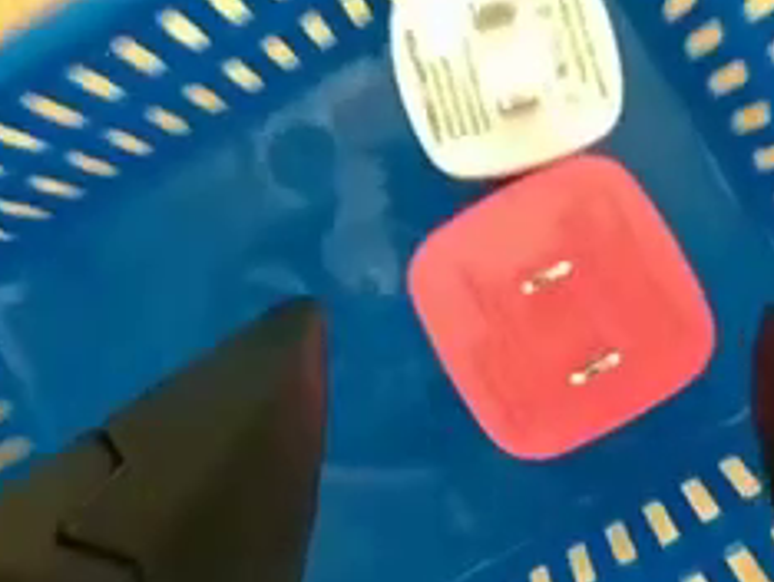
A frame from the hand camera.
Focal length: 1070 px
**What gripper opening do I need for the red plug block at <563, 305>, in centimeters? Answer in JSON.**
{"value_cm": 3.4}

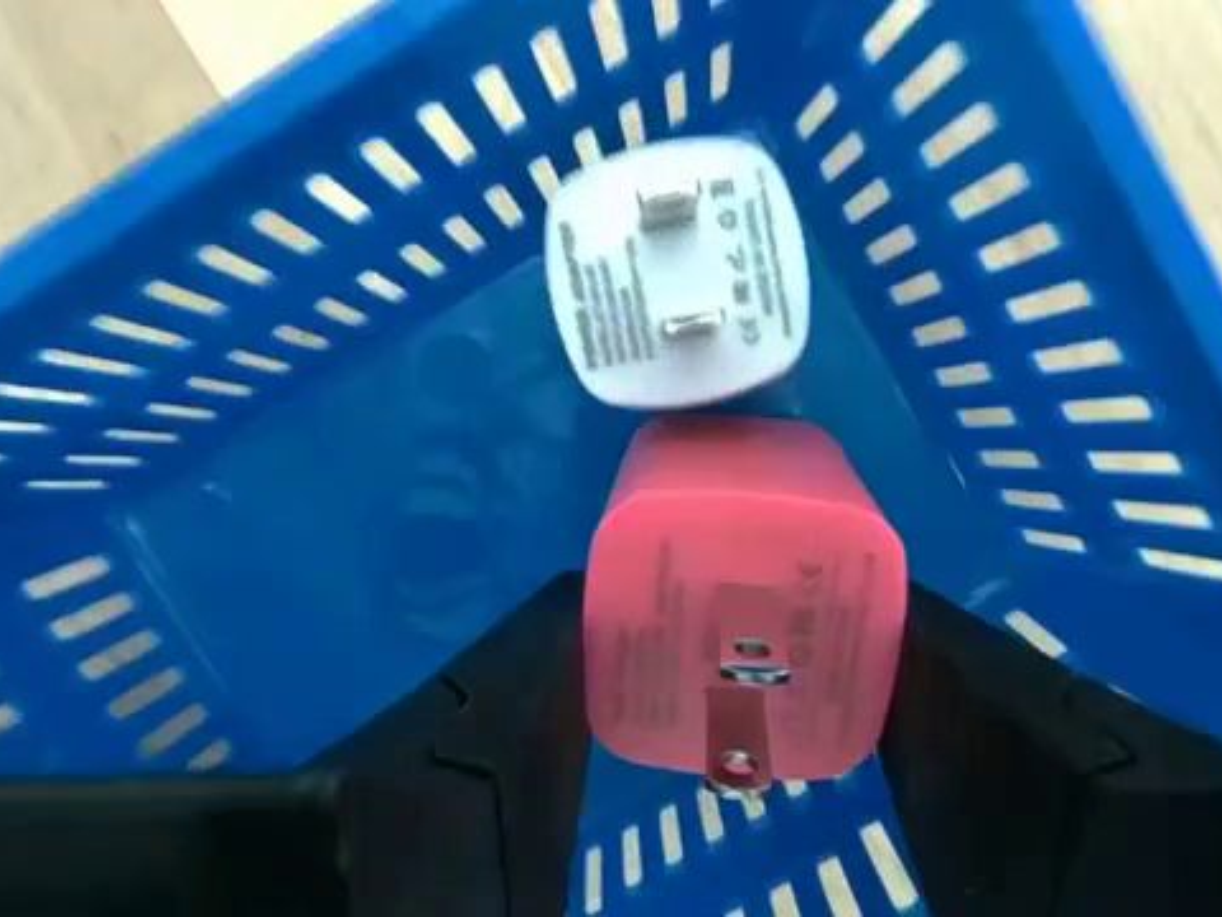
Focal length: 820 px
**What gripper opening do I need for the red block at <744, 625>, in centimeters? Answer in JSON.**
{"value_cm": 3.4}

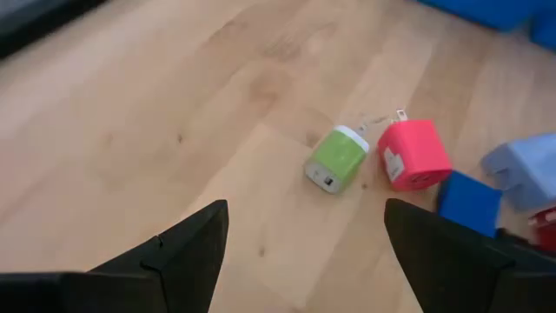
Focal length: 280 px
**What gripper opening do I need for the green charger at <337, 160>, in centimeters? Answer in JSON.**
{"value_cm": 2.9}

